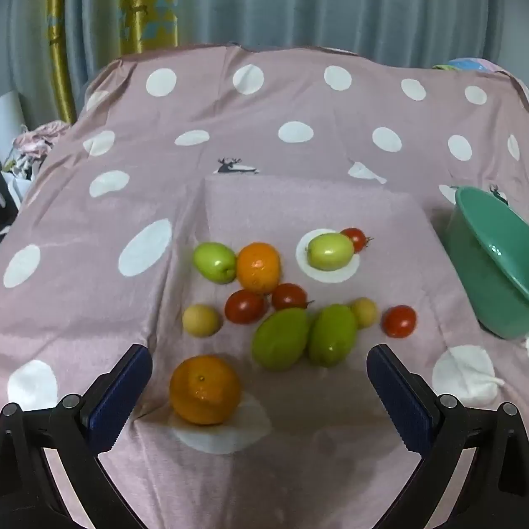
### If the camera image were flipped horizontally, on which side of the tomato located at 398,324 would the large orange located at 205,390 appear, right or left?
right

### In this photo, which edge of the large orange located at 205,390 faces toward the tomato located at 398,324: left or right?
right

